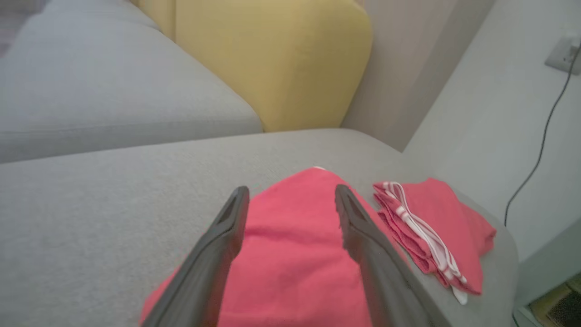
Input: What distance is there between the surface at 415,54 and the surface at 408,86? I need it in metres. Format: JSON
Output: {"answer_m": 0.089}
Input: Tell me the distance from the viewpoint to the surface at 67,253. I need it in metres. Format: JSON
Output: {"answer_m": 0.167}
Input: What's the front-to-back distance from the surface at 415,54 to the surface at 182,34, relative to the camera? I need it in metres. Format: JSON
Output: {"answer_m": 0.491}
Input: Which lies at a shorter distance from the camera: the surface at 107,272 or the surface at 214,84? Format: JSON
Output: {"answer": "surface at 107,272"}
Input: The surface at 182,34 to the surface at 219,68, how far? I need it in metres. Format: JSON
Output: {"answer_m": 0.507}
Input: How far back from the lens is the surface at 408,86? I need it in metres. Format: JSON
Output: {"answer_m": 0.674}
